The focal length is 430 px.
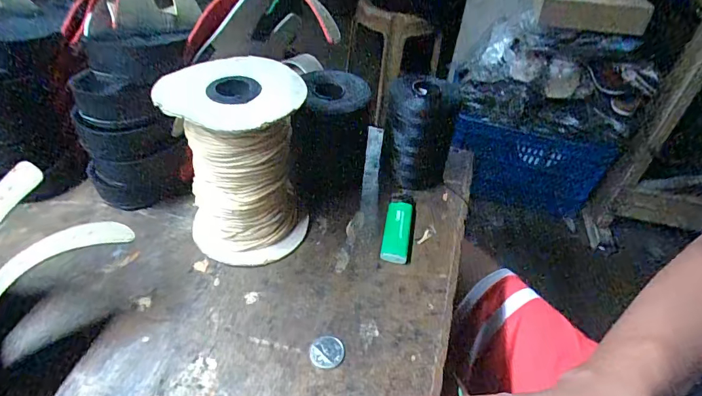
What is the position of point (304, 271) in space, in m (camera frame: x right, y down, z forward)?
(-0.039, 0.062, 0.360)

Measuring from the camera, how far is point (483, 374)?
47.4 centimetres

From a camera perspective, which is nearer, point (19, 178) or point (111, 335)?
point (19, 178)

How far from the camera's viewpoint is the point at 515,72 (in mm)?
1150

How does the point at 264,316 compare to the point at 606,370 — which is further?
the point at 264,316

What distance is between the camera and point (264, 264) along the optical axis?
364mm

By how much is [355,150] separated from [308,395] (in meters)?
0.224

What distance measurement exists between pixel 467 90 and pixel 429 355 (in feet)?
3.384

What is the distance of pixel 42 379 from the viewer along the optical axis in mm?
284

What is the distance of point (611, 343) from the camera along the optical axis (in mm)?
305

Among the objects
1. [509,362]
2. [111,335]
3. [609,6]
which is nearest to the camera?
[111,335]

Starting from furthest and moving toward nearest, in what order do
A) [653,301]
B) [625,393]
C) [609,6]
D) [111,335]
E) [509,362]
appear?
[609,6]
[509,362]
[653,301]
[111,335]
[625,393]

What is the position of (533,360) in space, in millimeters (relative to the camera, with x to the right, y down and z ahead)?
(203, 180, 475)

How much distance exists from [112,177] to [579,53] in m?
1.129

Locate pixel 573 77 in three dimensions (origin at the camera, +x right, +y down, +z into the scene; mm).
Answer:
(589, -318, 1131)

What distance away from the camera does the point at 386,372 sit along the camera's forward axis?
303mm

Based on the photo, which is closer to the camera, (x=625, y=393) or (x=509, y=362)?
(x=625, y=393)

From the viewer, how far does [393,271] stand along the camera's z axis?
370 mm

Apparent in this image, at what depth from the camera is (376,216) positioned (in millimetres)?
419

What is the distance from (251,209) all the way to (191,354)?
0.114 metres

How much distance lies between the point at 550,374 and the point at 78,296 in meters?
0.464

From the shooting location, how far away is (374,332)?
0.327m

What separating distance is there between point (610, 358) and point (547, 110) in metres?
1.053
